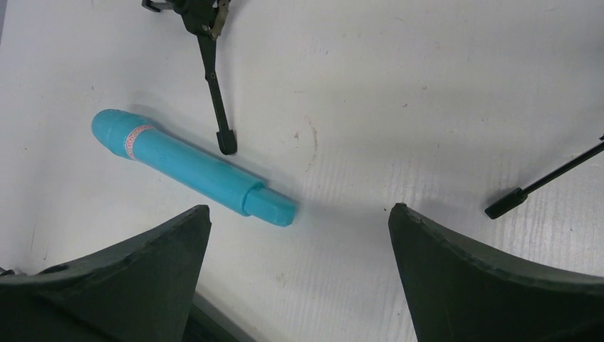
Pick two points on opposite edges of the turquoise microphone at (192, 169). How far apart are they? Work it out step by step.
Real span ≈ 3.1 cm
Endpoints: (185, 185), (201, 152)
Apparent span = √((201 - 185)² + (185 - 152)²) = 37 px
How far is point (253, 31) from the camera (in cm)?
27.9
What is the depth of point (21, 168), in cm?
45.0
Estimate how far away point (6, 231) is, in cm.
45.4
